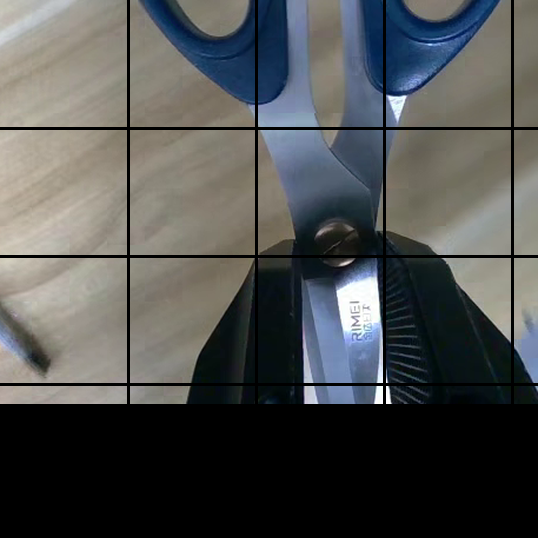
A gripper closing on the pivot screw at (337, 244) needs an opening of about 1 cm.
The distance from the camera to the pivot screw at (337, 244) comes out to 10 cm.
